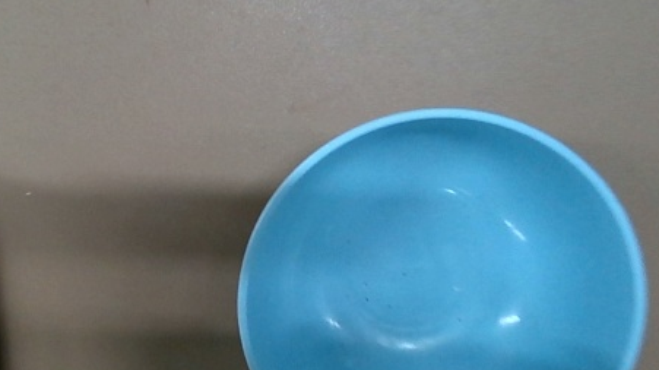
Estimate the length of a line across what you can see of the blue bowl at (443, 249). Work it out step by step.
Real size ≈ 13.5 cm
Opposite edges: (238, 318), (643, 273)
Apparent size = √((643 - 238)² + (318 - 273)²) = 407 px
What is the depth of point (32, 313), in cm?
25.7
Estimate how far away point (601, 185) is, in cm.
18.1
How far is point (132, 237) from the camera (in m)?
0.248
